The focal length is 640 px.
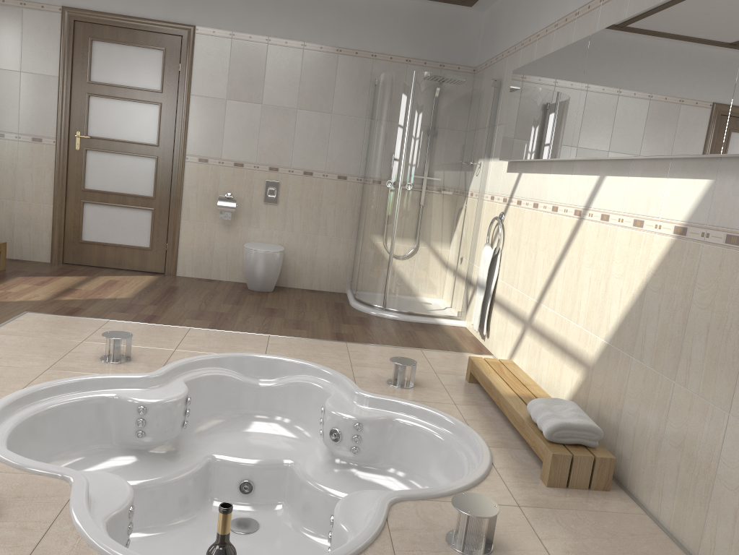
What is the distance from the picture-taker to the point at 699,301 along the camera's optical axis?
2.21 meters

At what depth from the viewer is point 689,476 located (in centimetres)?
216

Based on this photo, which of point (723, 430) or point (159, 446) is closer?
point (723, 430)

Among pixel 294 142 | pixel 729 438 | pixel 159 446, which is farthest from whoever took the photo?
pixel 294 142

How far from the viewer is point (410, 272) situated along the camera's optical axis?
501cm

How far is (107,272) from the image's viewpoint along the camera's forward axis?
545 cm

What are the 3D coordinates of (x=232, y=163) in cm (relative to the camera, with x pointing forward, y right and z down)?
(558, -119, -99)

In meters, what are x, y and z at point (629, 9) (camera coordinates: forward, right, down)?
(2.93, 1.19, -1.23)

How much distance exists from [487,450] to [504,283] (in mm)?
1768

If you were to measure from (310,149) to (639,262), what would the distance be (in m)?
3.57

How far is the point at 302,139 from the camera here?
5.60 metres

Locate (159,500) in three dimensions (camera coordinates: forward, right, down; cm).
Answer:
(295, -97, 103)

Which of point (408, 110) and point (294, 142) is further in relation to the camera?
point (294, 142)

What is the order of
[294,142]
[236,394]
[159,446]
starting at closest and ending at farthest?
[159,446], [236,394], [294,142]

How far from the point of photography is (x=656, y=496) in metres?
2.34

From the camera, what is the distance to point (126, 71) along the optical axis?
5397mm

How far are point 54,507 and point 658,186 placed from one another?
243 centimetres

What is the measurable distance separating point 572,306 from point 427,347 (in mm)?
1332

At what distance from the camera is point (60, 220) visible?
18.1 ft

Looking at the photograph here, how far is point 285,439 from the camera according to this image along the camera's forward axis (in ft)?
11.5

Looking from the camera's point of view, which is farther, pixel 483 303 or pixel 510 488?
pixel 483 303

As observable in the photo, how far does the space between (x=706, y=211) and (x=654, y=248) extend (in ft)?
1.08

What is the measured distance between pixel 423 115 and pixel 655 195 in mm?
2552
